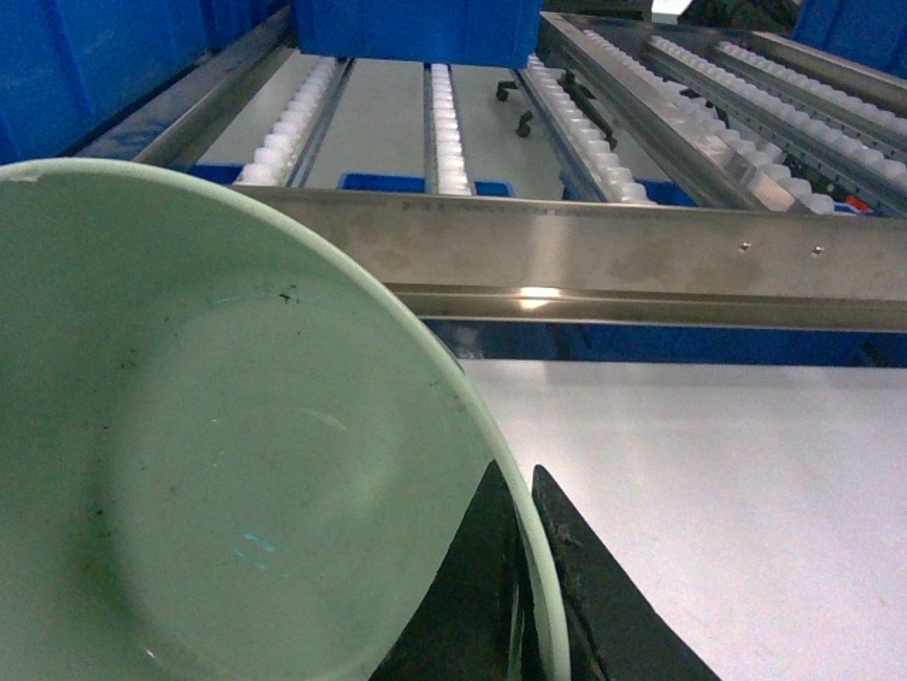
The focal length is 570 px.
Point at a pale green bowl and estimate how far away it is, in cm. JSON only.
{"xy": [247, 453], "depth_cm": 11.4}
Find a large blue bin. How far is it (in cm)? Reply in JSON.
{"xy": [445, 31], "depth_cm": 77.1}
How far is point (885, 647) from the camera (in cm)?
38.2
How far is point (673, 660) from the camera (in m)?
0.061
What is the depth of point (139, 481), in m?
0.118
